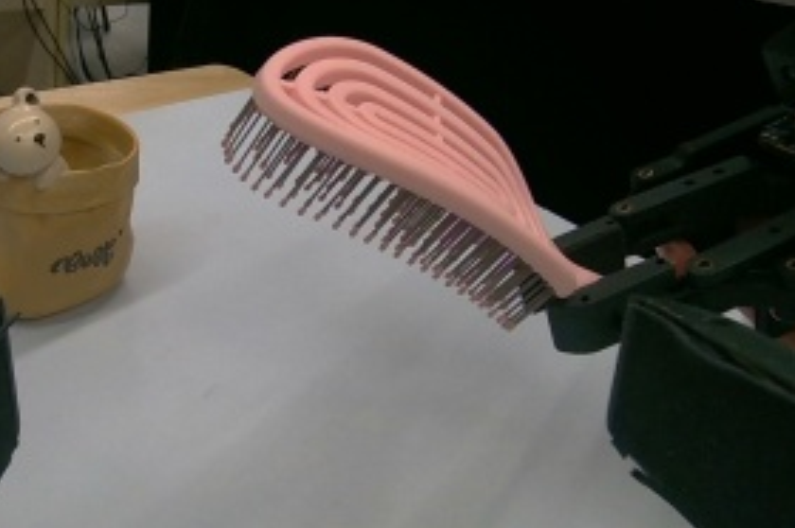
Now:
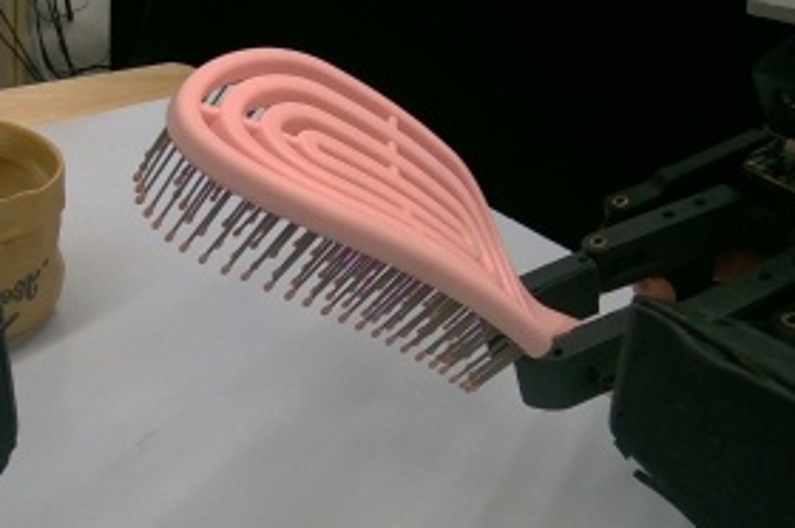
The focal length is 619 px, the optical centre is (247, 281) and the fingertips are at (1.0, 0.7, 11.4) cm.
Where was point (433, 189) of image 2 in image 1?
[473, 155]
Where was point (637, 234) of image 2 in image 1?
[660, 200]
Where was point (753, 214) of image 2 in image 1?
[768, 180]
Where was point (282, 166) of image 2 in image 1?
[350, 127]
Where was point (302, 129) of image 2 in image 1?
[362, 101]
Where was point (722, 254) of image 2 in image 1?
[740, 217]
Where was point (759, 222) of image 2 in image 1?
[773, 187]
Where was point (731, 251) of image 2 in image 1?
[748, 215]
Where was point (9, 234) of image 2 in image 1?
[93, 202]
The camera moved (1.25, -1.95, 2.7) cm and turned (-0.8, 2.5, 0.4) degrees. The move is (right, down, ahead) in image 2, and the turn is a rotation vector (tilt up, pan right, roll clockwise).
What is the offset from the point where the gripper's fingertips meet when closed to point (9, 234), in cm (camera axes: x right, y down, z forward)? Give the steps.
In image 1: (93, 202)
Lens distortion: small
With the camera's turn undone = (93, 202) rotated by (0.8, -2.5, -0.4) degrees = (63, 193)
Disparity in x = 63 − 9 = 54 px
Pixels from centre = 63 − 247 = -184 px
Depth = (focal length × move right − pixels from centre × move ahead) ÷ disparity = (619 × 1.25 − (-184) × 2.7) ÷ 54 = (773.75 − (-496.8)) ÷ 54 = 1270.55 ÷ 54 = 23.5 cm
Right of the camera = (x − centre x) × depth ÷ focal length = (9 − 247) × 23.5 ÷ 619 = -9.0 cm
Down from the camera = (y − centre y) × depth ÷ focal length = (234 − 281) × 23.5 ÷ 619 = -1.8 cm
From the fingertips = (right, down, depth) − fingertips = (-9.0, -1.8, 23.5) − (1.0, 0.7, 11.4) = (-10.0, -2.5, 12.1) cm
If I closed now, would that point be between the fingertips? no
